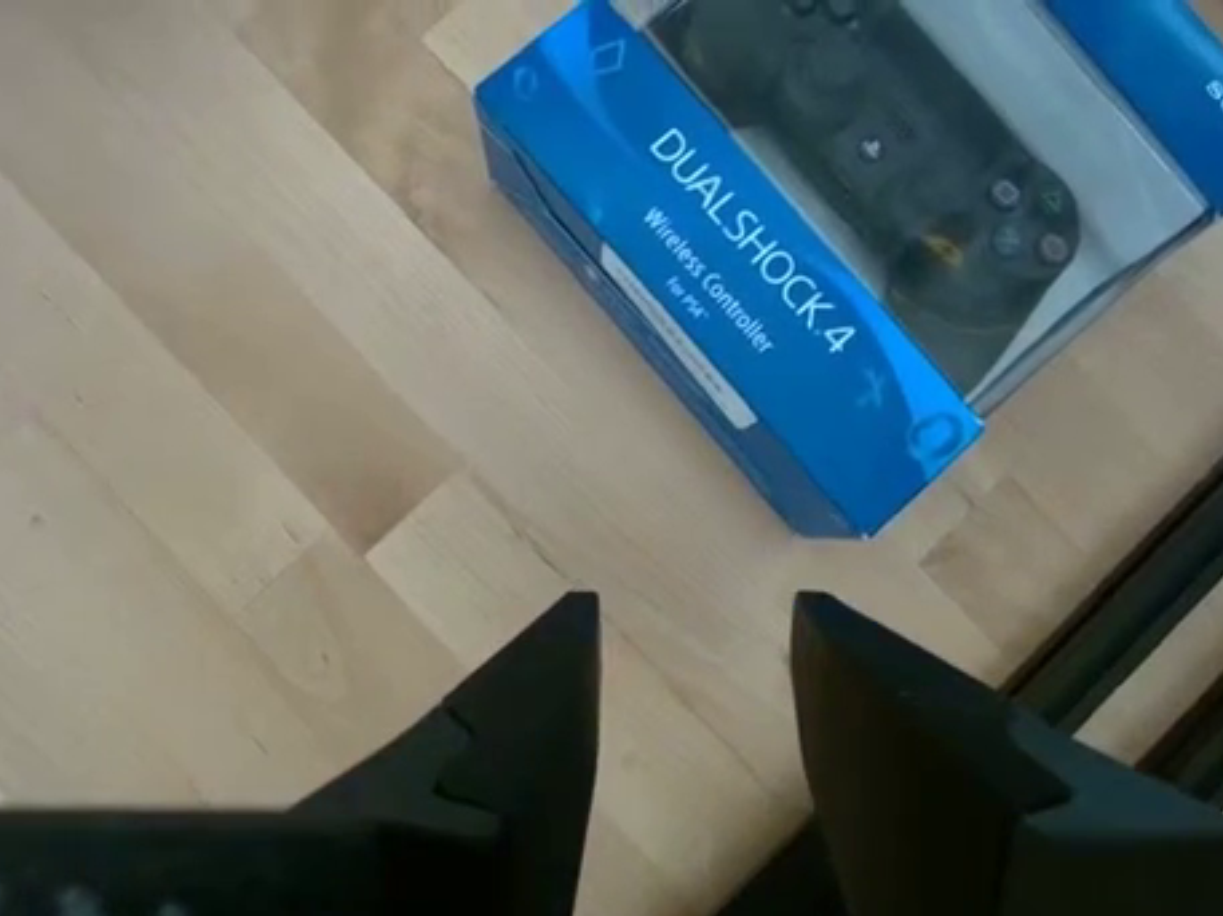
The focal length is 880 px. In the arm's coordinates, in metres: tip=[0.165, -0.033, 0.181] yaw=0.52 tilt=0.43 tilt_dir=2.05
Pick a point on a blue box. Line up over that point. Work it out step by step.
Blue box: pixel (863, 242)
Where the gripper would land: (637, 573)
Offset right in the image: about 0.064 m
Offset up in the image: about 0.100 m
Image right, in the arm's axes = (cos(yaw), sin(yaw)) = (cos(0.52), sin(0.52)) = (0.868, 0.497)
Image up, in the arm's axes = (-sin(yaw), cos(yaw)) = (-0.497, 0.868)
Move = offset right * image right + offset up * image up = 0.064 * (0.868, 0.497) + 0.100 * (-0.497, 0.868) = (0.006, 0.119) m
Target = tip + move = (0.165, -0.033) + (0.006, 0.119) = (0.171, 0.086) m
Distance to move = sqrt(0.006^2 + 0.119^2) = 0.119 m
Lined up to begin with (within 0.02 m)? 0.119 >= 0.02, so no
